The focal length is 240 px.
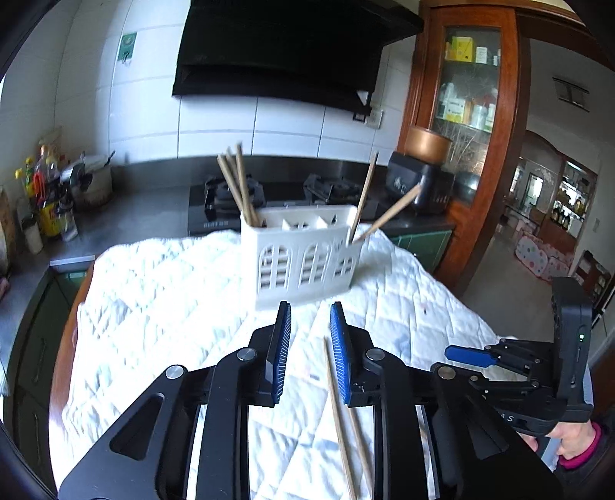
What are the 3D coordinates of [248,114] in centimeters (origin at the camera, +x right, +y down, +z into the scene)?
(-26.2, -57.2, 86.6)

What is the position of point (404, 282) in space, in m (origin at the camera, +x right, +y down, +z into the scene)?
(0.203, 0.072, 0.478)

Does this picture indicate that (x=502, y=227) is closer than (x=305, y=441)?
No

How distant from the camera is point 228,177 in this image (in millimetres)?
285

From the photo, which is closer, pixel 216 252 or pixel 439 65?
pixel 216 252

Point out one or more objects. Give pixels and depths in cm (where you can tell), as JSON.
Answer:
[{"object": "wooden cabinet", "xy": [468, 115], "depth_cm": 86.7}, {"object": "gas stove", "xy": [230, 200]}]

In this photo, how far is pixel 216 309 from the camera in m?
0.341

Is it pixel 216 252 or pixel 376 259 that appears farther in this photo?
pixel 376 259

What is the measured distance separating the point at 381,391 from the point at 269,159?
1056 millimetres

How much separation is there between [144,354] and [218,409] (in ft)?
0.964

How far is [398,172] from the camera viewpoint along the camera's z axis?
0.987 meters

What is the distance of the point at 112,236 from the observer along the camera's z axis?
0.486 m

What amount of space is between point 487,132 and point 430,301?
3.213 feet

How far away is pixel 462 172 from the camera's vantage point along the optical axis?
1.000 meters

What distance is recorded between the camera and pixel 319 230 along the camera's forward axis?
317 mm

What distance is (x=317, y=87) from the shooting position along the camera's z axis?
857mm

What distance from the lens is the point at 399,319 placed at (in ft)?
1.256

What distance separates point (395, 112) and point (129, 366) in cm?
150.9
